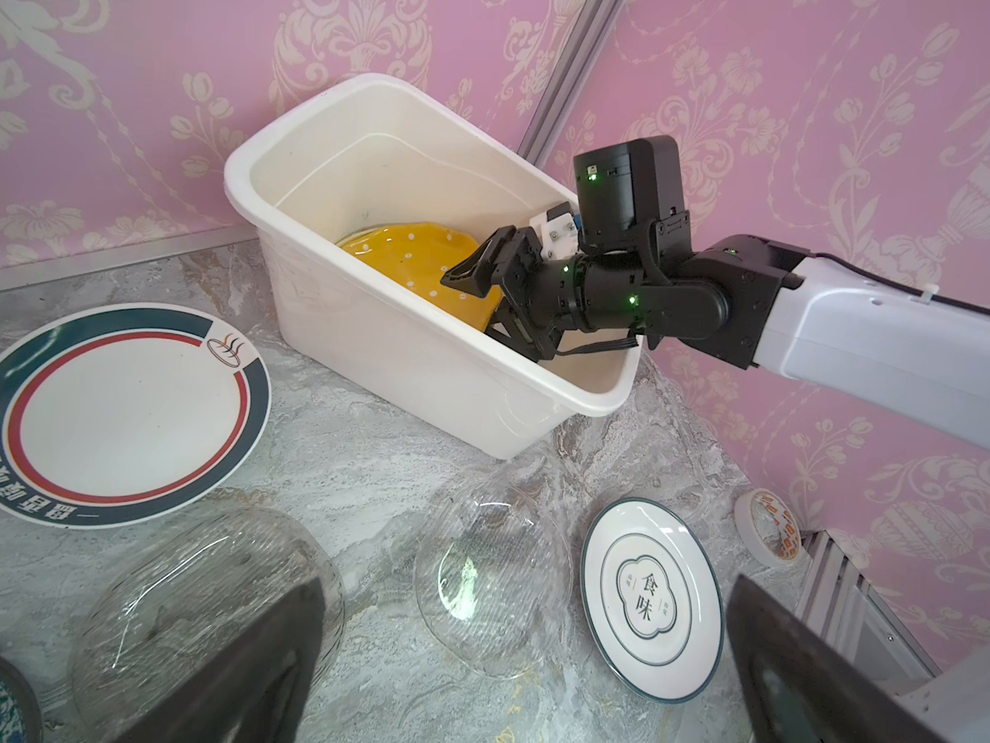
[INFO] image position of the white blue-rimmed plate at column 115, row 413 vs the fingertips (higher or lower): Higher
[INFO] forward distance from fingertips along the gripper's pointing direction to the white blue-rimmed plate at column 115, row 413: 22.5 cm
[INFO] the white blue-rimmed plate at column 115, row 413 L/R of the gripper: Left
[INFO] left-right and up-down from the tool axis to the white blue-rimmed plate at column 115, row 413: Left: 32.6 cm; down: 9.5 cm
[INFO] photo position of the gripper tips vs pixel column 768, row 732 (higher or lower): Higher
